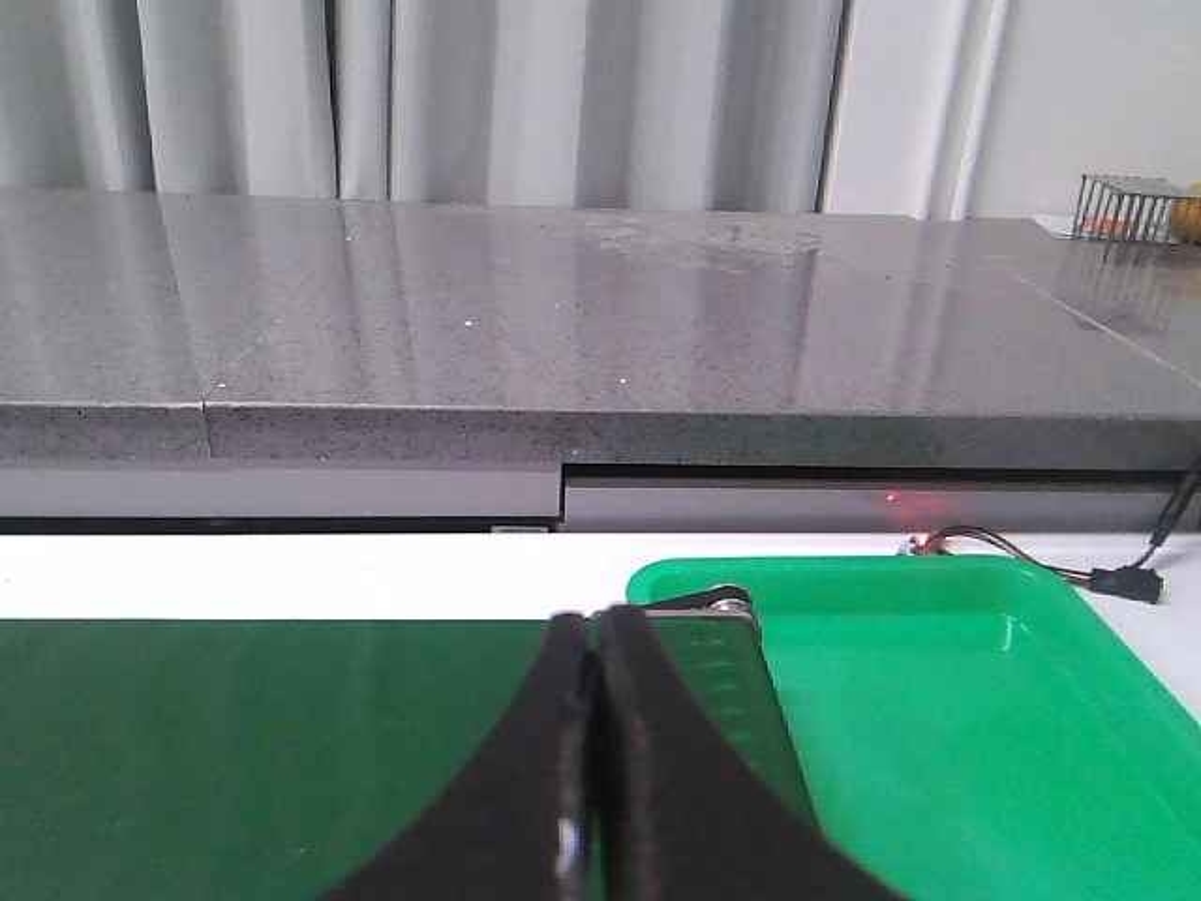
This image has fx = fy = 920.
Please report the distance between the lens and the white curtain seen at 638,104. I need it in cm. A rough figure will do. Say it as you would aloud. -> One hundred eleven centimetres
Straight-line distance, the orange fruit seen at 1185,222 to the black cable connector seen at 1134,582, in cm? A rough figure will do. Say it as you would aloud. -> Sixty-nine centimetres
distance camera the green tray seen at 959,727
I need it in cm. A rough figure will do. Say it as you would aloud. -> Forty-seven centimetres
